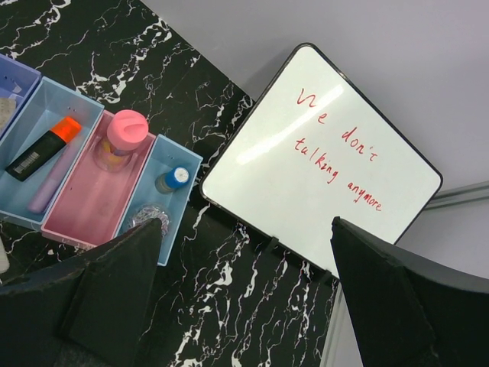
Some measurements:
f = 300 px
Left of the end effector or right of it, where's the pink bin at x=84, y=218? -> Left
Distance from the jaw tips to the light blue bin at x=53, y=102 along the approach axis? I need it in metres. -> 0.264m
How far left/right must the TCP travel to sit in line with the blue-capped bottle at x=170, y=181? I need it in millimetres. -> 111mm left
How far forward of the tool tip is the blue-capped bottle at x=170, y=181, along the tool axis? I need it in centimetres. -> 21.0cm
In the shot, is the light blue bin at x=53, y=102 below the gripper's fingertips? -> No
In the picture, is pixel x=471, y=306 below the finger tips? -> Yes
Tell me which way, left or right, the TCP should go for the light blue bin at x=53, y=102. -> Left
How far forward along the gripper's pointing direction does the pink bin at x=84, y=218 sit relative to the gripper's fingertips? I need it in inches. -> 5.9in
